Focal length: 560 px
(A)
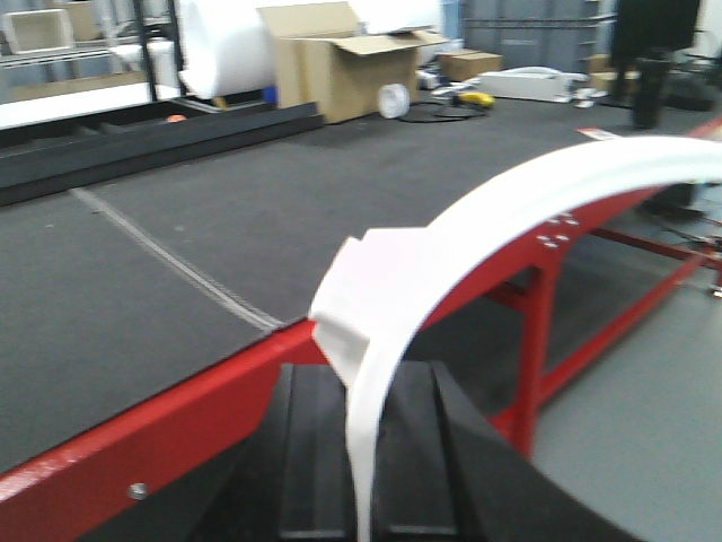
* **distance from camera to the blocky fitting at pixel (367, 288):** 0.11 meters
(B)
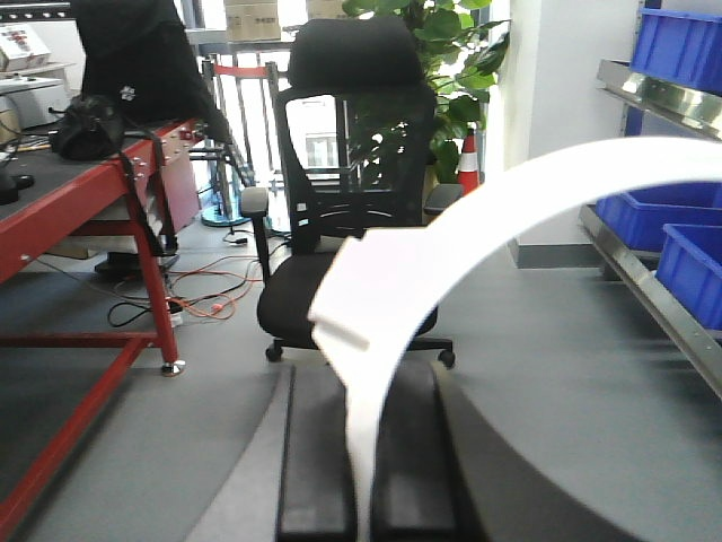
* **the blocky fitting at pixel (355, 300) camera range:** 0.09 meters
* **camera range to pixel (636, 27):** 1.91 meters
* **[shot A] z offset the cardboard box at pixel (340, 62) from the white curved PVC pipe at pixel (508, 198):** 1.54 meters
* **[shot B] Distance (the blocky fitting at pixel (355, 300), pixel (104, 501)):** 1.64 meters
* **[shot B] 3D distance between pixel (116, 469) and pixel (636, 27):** 2.15 meters
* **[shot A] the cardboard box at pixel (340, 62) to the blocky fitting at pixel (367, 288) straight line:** 1.65 meters
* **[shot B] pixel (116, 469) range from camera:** 1.55 meters
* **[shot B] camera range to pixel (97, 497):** 1.47 meters
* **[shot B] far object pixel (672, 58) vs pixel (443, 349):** pixel (443, 349)
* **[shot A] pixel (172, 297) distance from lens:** 0.83 meters
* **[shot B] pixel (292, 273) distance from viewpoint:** 1.65 meters
